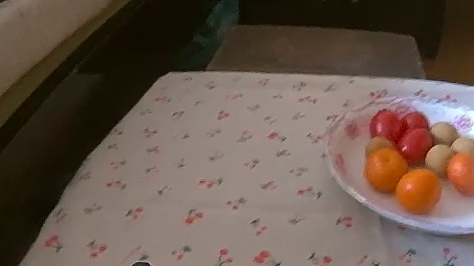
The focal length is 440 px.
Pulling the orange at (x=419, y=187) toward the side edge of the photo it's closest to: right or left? right
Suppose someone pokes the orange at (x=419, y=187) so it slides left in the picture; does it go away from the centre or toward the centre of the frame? toward the centre
